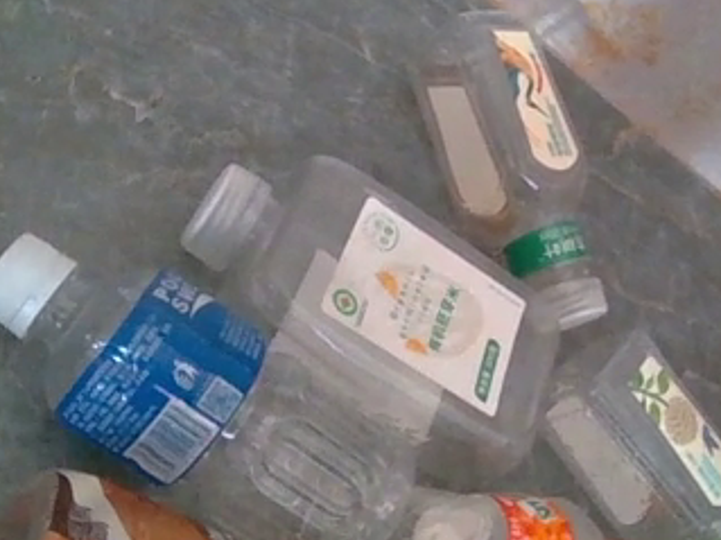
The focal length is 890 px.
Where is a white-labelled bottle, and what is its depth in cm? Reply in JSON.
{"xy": [444, 340], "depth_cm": 36.4}
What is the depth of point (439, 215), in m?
0.46
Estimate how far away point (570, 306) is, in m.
0.42
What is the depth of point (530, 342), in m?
0.39
